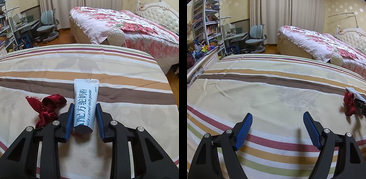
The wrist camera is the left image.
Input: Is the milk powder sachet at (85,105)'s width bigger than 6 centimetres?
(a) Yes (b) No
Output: b
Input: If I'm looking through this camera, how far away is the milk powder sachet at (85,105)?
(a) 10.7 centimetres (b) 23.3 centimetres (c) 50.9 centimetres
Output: a
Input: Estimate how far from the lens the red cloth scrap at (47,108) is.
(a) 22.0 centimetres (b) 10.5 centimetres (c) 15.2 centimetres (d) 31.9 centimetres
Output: b
